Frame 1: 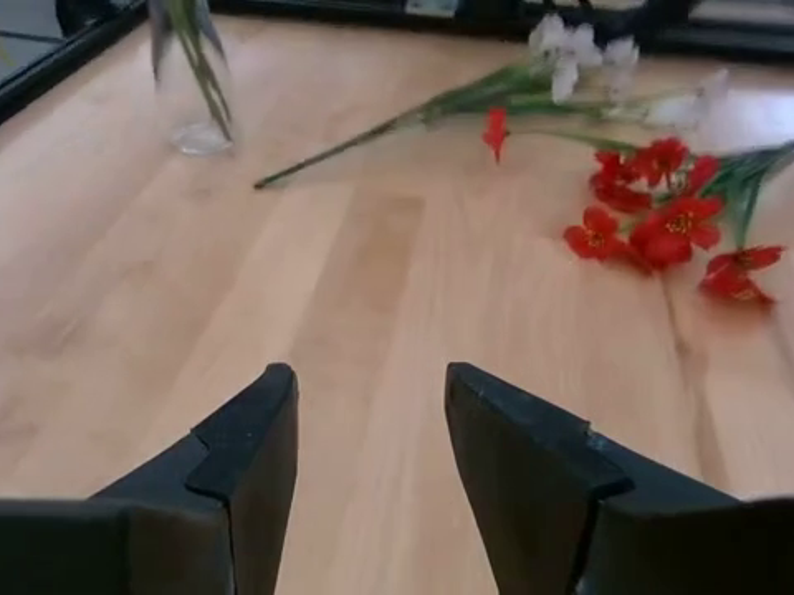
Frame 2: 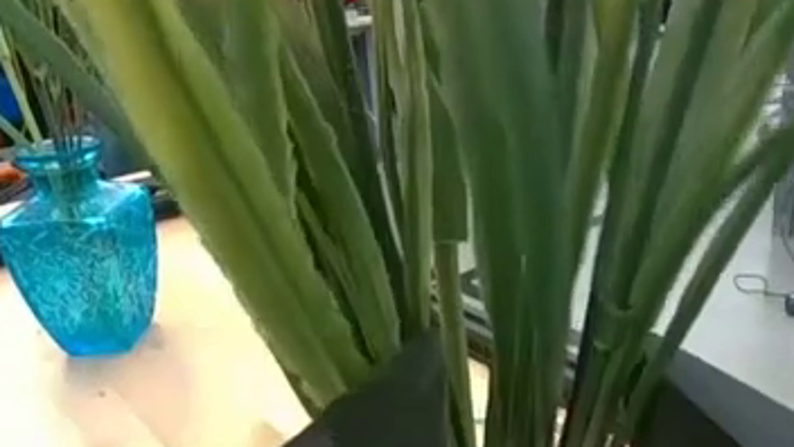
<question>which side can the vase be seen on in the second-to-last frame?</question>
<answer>left</answer>
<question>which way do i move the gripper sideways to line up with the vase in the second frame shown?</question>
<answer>left</answer>
